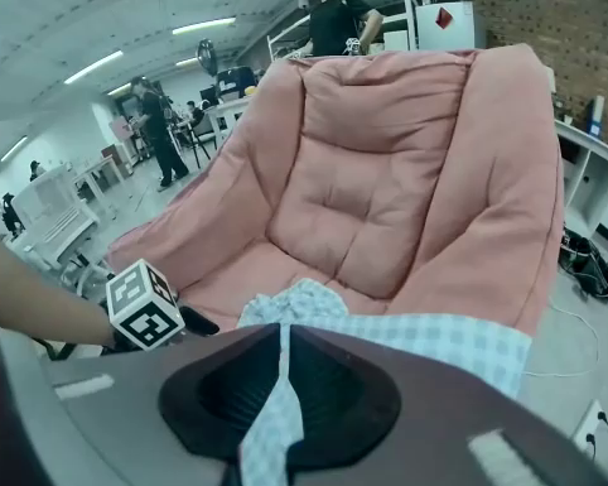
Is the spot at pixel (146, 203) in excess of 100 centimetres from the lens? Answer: yes
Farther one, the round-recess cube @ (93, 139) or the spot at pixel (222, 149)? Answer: I don't see any round-recess cube in this image.
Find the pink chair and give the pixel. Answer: (386, 167)
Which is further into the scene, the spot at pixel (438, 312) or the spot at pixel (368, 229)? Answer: the spot at pixel (368, 229)
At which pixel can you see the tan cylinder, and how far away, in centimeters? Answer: I can't answer that: there isn't a tan cylinder in the photo.
